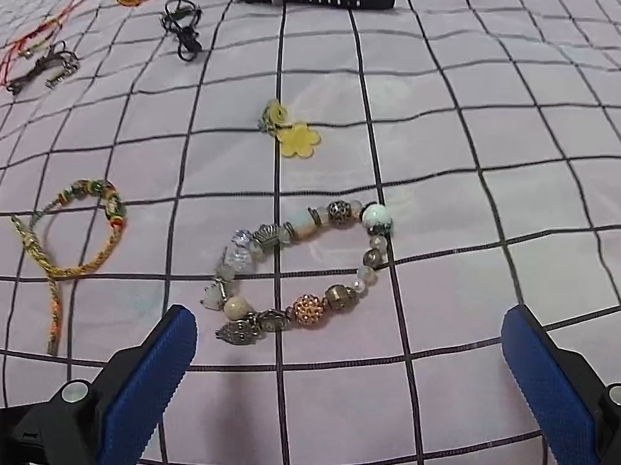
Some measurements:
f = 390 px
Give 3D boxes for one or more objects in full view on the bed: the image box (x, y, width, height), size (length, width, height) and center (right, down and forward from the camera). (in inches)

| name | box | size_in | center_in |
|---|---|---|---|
| beaded bracelet | [11, 179, 115, 177] | [3.2, 2.5, 0.6] | [-4.5, 0.3, 6.2] |

